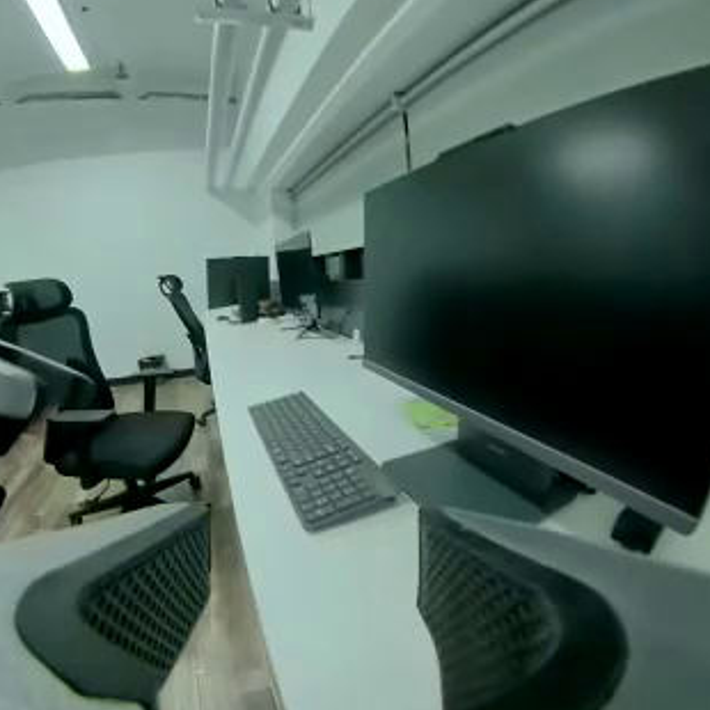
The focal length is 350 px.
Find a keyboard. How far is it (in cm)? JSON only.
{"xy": [321, 454], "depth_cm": 53.1}
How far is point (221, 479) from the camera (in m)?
1.809
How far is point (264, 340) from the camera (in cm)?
162.7
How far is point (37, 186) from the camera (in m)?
2.906
